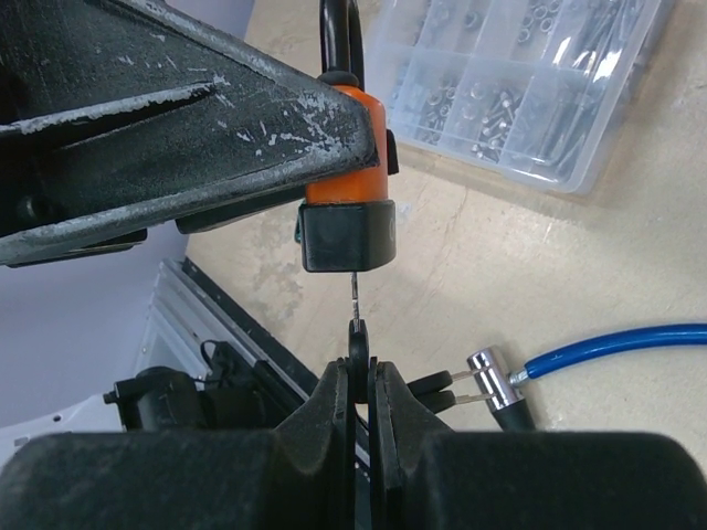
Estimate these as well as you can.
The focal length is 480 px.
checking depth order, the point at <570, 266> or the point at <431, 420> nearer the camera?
the point at <431, 420>
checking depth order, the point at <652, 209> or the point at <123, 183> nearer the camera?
the point at <123, 183>
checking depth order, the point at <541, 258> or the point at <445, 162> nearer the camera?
the point at <541, 258>
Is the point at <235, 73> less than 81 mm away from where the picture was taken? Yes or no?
no
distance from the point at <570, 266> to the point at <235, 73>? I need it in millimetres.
264 mm
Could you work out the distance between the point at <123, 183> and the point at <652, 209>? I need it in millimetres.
281 mm
